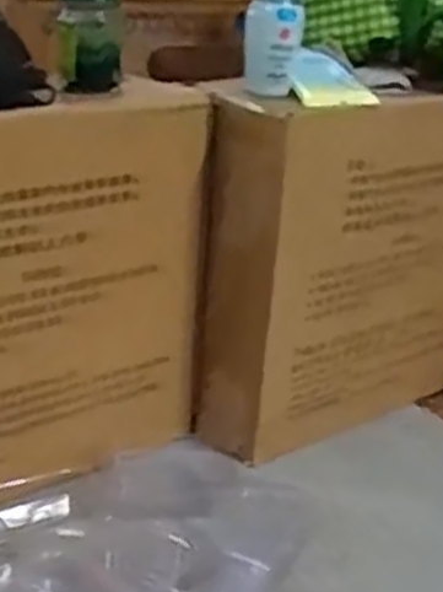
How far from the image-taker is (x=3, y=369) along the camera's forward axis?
638mm

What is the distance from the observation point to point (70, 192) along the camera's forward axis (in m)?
0.627

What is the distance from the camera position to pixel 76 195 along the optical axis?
2.073 ft

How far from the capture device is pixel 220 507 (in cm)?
63.1

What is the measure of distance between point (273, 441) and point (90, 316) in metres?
0.184

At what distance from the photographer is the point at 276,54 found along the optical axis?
695mm

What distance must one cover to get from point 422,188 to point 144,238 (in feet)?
0.773

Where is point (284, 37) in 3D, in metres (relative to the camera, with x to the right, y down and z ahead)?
(0.043, -0.178, 0.689)

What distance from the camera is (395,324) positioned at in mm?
820

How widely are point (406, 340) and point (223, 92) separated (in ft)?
0.918

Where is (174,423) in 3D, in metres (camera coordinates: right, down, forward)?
(-0.038, 0.102, 0.754)

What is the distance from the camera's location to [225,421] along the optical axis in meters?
0.764

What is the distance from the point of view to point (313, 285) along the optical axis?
2.393 ft

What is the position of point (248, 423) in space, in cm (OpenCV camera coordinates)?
(2.1, 10.1, 74.4)

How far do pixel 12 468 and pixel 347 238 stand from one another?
0.306 m

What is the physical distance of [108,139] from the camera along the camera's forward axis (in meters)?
0.632
